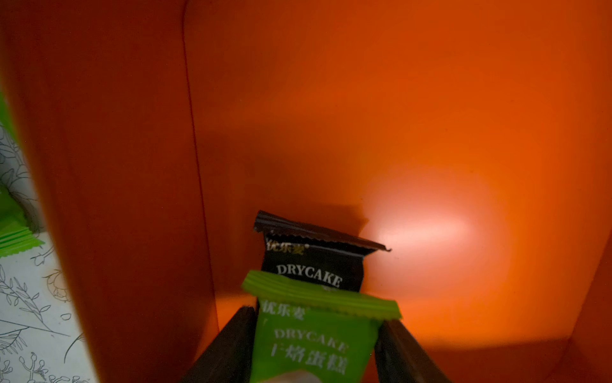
The black packet near [311, 253] lies roughly 2.9 cm from the fingertips.
Looking through the camera, the green DRYCAKE packet near [319, 323] is about 7.4 cm away.
The off-center distance of the green DRYCAKE packet near [319, 323] from the gripper centerline is 0.4 cm to the right.
